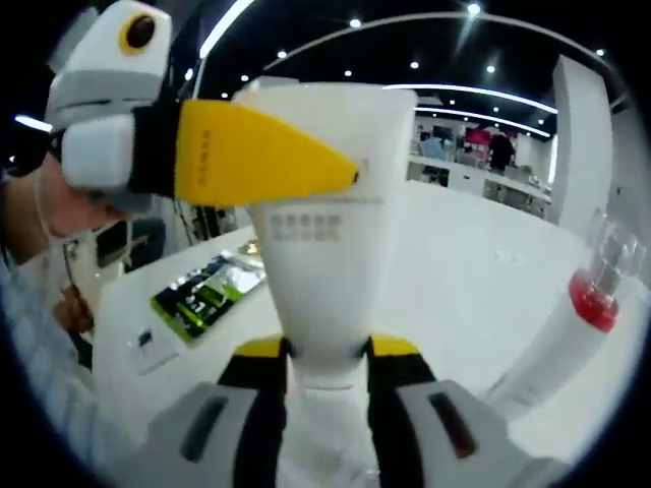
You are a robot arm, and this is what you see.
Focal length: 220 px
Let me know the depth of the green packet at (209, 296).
In this image, the depth of the green packet at (209, 296) is roughly 23.4 cm.
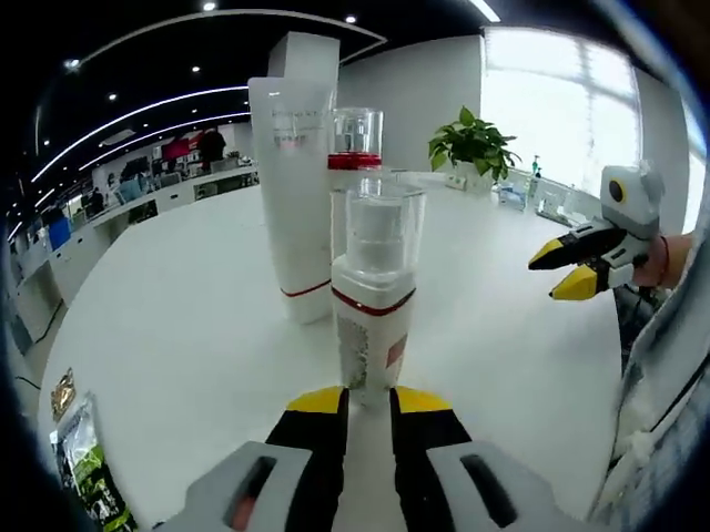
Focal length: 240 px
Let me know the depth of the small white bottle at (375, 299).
In this image, the depth of the small white bottle at (375, 299) is roughly 8.0 cm.
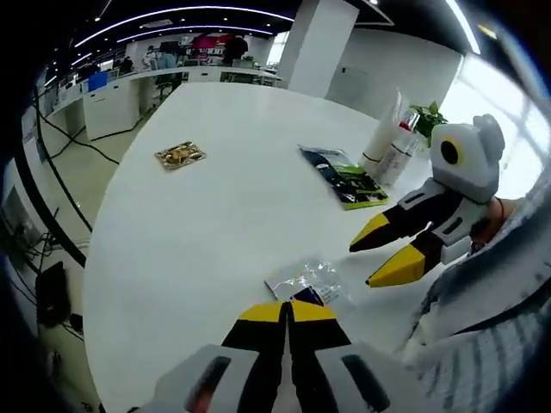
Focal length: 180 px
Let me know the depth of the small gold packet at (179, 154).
In this image, the depth of the small gold packet at (179, 154) is roughly 21.2 cm.
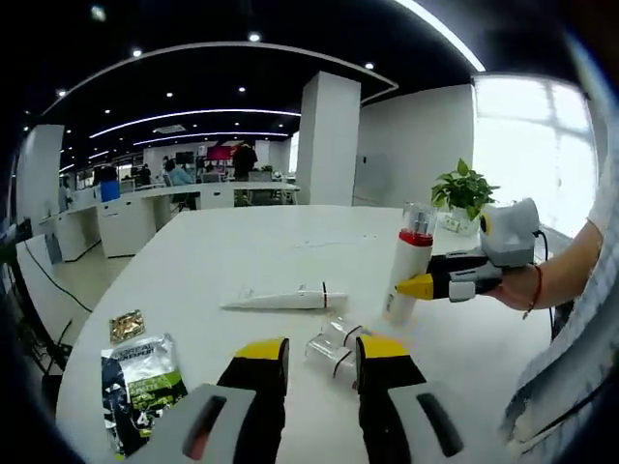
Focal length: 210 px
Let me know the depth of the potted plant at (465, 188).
In this image, the depth of the potted plant at (465, 188) is roughly 77.5 cm.
